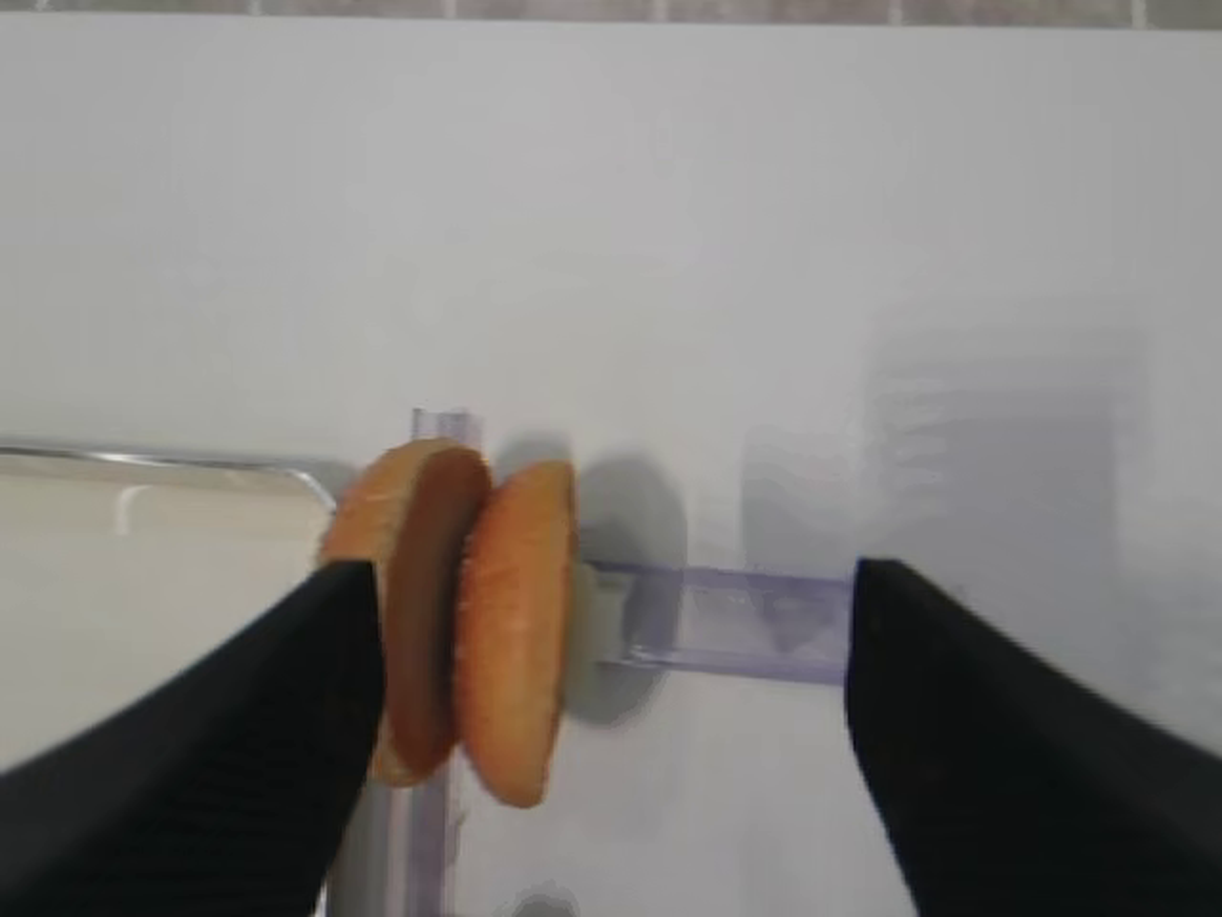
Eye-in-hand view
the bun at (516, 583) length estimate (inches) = 3.3
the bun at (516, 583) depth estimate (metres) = 0.227
